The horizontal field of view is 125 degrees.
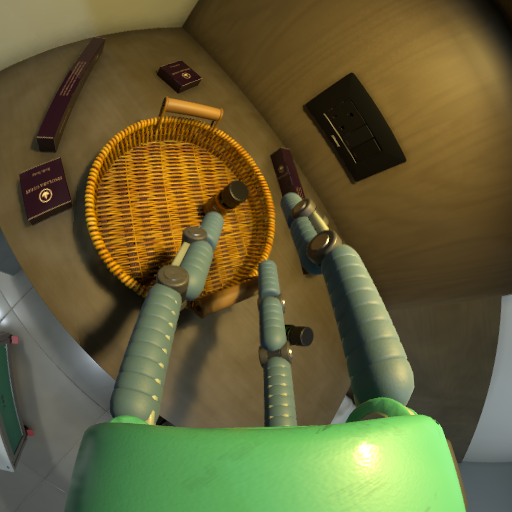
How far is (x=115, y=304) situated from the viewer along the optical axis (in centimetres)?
18.7

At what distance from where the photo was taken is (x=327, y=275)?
0.08m

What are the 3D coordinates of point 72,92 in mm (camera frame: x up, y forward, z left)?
(177, 152, 199)

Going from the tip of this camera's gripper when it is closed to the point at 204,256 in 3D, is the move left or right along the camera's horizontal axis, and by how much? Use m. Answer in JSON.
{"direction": "left", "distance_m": 0.028}

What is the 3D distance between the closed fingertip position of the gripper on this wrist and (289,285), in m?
0.17

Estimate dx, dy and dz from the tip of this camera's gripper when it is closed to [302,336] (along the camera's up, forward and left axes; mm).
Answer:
(-97, 68, -48)

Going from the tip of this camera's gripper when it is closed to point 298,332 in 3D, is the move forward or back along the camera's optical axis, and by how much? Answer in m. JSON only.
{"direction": "forward", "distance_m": 0.072}

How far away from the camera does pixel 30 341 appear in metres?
0.59

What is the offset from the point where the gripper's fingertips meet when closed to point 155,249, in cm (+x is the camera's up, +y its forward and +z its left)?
(-0.5, 5.1, 10.1)

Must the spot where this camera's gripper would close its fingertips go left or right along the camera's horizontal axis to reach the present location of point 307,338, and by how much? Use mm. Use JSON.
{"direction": "right", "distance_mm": 55}

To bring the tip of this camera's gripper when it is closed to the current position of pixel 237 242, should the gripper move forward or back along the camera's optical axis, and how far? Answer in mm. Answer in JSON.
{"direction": "forward", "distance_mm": 110}

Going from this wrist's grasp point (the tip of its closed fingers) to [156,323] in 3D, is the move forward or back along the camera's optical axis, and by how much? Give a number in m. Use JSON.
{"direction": "back", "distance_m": 0.091}

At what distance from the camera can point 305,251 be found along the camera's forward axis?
3.83 inches

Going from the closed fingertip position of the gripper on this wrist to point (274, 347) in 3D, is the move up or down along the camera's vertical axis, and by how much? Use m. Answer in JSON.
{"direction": "down", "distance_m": 0.063}

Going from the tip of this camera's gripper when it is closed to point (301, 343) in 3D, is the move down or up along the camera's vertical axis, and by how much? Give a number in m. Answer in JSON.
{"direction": "down", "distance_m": 0.104}

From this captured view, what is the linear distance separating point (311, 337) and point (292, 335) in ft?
0.07

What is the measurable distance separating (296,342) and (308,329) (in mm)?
19

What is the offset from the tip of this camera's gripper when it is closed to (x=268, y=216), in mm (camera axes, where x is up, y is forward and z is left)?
(34, 102, -13)

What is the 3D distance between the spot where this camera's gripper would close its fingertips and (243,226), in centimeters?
12.3

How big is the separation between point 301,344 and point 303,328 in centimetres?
1.8
